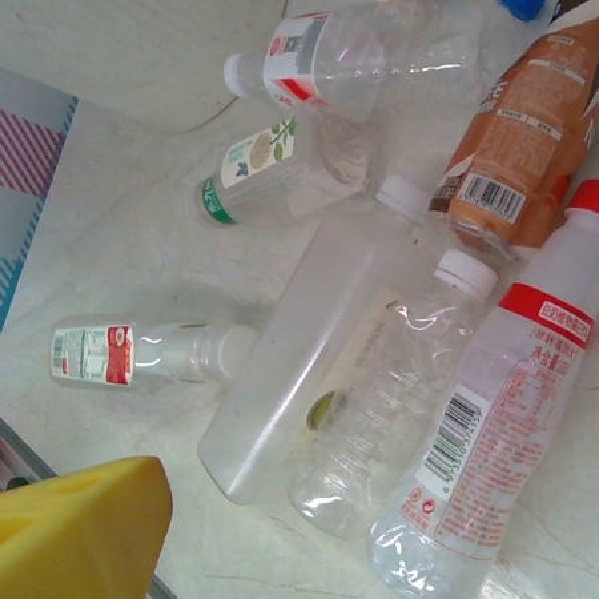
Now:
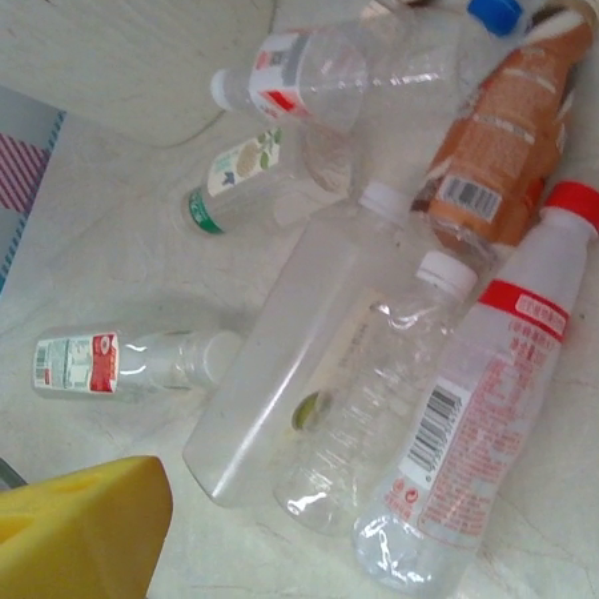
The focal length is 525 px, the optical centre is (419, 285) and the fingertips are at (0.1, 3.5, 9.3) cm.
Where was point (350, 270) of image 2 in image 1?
[366, 268]
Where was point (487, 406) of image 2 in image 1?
[508, 417]
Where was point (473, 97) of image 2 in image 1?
[496, 89]
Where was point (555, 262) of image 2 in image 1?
[580, 267]
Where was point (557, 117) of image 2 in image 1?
[585, 112]
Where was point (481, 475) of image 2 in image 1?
[500, 486]
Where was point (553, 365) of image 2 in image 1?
[575, 372]
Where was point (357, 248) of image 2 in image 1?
[373, 245]
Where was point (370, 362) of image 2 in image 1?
[386, 364]
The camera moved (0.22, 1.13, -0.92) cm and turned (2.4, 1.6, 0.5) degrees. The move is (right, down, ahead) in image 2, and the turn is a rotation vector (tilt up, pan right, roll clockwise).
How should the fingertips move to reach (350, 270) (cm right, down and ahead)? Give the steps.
Match in image 1: (366, 268)
Lens distortion: small
Without the rotation = (366, 268) rotated by (-2.4, -1.6, -0.5) degrees = (351, 291)
Disparity in y = 291 - 270 = 21 px
Pixels from centre = 291 - 285 = 6 px
Depth = (focal length * move down - pixels from centre * move ahead) / disparity = (525 * 1.13 - 6 * (-0.92)) / 21 = (593.25 - (-5.52)) / 21 = 598.77 / 21 = 28.5 cm
Right of the camera = (x - centre x) * depth / focal length = (350 - 419) * 28.5 / 525 = -3.7 cm
Down from the camera = (y - centre y) * depth / focal length = (270 - 285) * 28.5 / 525 = -0.8 cm
Offset = (right, down, depth) - fingertips = (-3.7, -0.8, 28.5) - (0.1, 3.5, 9.3) = (-3.8, -4.3, 19.2) cm
If I closed now, would that point be between the fingertips? no
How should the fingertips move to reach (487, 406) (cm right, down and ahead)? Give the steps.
Match in image 1: (508, 417)
Lens distortion: small
Without the rotation = (508, 417) rotated by (-2.4, -1.6, -0.5) degrees = (495, 439)
Disparity in y = 439 - 406 = 33 px
Pixels from centre = 439 - 285 = 154 px
Depth = (focal length * move down - pixels from centre * move ahead) / disparity = (525 * 1.13 - 154 * (-0.92)) / 33 = (593.25 - (-141.68)) / 33 = 734.93 / 33 = 22.3 cm
Right of the camera = (x - centre x) * depth / focal length = (487 - 419) * 22.3 / 525 = 2.9 cm
Down from the camera = (y - centre y) * depth / focal length = (406 - 285) * 22.3 / 525 = 5.1 cm
Offset = (right, down, depth) - fingertips = (2.9, 5.1, 22.3) - (0.1, 3.5, 9.3) = (2.8, 1.6, 13.0) cm
If I closed now, would that point be between the fingertips? no
